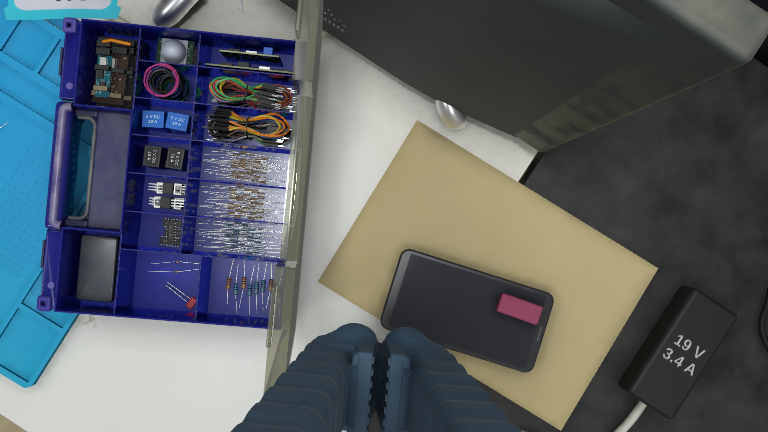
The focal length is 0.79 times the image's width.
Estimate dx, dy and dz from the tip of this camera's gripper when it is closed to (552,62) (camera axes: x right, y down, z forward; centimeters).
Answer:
(9.9, -16.5, 5.5)

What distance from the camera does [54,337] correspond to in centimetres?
57.0

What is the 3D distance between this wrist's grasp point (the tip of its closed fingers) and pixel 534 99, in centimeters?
23.3

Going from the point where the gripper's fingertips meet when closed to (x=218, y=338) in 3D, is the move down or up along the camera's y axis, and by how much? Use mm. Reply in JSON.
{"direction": "down", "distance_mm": 37}

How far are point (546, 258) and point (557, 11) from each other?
331mm

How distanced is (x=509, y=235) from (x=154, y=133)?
0.345m

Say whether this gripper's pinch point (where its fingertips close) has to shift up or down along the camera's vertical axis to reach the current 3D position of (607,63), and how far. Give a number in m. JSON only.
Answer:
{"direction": "up", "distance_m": 0.156}

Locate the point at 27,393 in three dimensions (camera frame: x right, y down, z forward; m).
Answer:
(-0.332, 0.165, 0.572)

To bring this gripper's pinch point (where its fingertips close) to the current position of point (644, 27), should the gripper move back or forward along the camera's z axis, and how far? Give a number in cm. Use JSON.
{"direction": "back", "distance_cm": 2.6}

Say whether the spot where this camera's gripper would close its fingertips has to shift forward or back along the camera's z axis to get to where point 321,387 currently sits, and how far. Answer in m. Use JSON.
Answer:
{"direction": "back", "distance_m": 0.085}

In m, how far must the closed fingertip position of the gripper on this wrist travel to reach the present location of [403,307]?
0.275

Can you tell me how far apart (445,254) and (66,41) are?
1.257ft

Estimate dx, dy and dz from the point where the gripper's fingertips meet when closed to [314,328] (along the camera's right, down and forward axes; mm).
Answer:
(-62, 28, 286)

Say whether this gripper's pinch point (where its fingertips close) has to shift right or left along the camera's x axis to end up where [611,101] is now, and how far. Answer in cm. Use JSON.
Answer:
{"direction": "right", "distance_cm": 13.6}

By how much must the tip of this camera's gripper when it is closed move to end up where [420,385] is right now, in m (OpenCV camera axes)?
(0.017, -0.013, -0.058)

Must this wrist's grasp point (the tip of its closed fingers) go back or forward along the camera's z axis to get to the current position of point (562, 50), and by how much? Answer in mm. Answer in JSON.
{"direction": "forward", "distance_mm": 33}

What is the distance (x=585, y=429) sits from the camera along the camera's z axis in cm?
58.2

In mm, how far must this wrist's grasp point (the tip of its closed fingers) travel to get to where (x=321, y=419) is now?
116

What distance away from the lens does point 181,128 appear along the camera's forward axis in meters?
0.539

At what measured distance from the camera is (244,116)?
57.3 cm
